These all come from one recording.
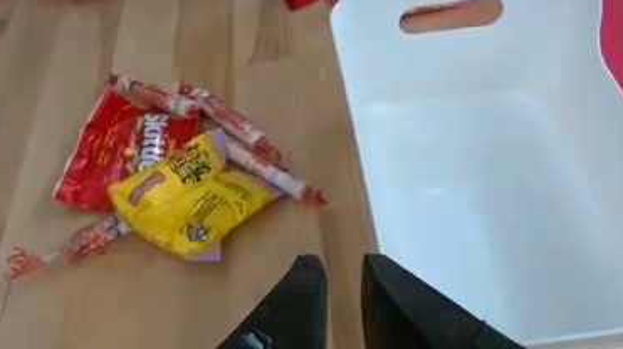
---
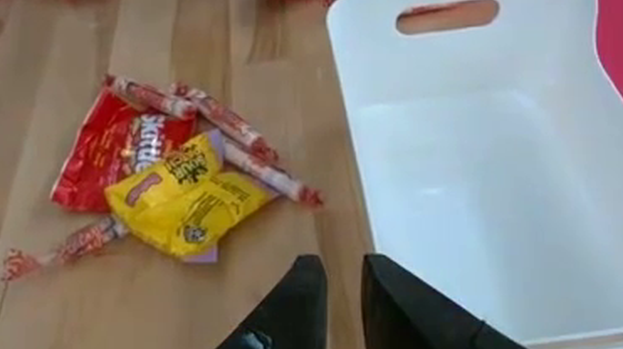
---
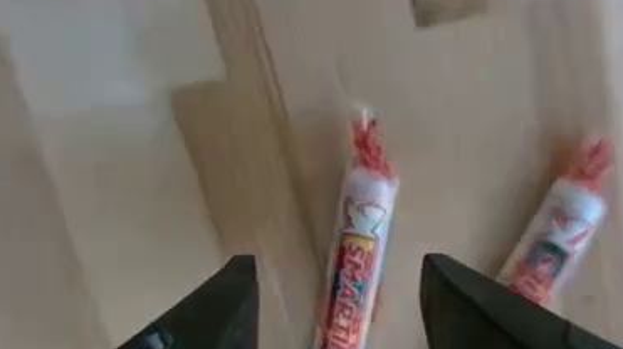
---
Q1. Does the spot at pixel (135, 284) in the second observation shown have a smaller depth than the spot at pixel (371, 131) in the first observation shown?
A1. Yes

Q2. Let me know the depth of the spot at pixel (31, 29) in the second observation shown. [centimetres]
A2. 41.9 centimetres

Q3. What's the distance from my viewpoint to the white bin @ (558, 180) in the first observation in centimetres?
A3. 29.8 centimetres

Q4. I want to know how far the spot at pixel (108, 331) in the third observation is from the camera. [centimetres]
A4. 13.0 centimetres

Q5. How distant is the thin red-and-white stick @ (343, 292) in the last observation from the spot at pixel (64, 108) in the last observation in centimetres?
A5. 7.4 centimetres

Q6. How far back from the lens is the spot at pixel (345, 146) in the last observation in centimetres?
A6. 12.7 centimetres

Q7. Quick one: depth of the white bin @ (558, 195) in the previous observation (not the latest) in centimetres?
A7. 29.2 centimetres

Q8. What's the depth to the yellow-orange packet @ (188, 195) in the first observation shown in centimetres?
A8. 28.1 centimetres

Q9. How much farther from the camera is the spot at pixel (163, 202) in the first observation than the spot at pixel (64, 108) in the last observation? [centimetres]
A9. 16.1 centimetres

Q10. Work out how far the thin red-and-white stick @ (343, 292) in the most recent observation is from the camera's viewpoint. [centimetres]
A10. 12.4 centimetres

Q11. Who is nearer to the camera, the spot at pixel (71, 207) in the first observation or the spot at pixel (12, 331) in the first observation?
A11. The spot at pixel (12, 331) in the first observation

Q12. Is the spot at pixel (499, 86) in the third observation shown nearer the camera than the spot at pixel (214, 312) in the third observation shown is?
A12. No

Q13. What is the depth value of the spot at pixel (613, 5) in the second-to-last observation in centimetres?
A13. 32.9 centimetres

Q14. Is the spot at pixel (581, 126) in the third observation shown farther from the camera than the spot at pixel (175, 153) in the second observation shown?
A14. No

